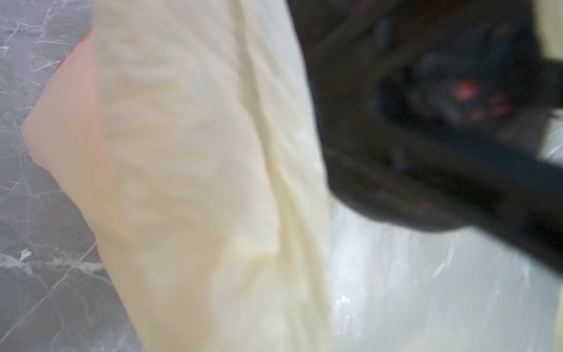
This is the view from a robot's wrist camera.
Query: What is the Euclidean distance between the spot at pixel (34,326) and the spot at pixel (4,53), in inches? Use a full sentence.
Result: Between the spot at pixel (34,326) and the spot at pixel (4,53), the distance is 7.7 in.
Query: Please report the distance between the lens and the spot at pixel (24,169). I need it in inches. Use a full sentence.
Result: The range from the camera to the spot at pixel (24,169) is 8.7 in.
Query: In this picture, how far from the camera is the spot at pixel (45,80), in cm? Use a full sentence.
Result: The camera is separated from the spot at pixel (45,80) by 23.3 cm.
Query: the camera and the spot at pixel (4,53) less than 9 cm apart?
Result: No.
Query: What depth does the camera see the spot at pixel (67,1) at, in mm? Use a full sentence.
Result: In camera coordinates, the spot at pixel (67,1) has a depth of 245 mm.
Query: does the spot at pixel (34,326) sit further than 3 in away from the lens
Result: Yes.
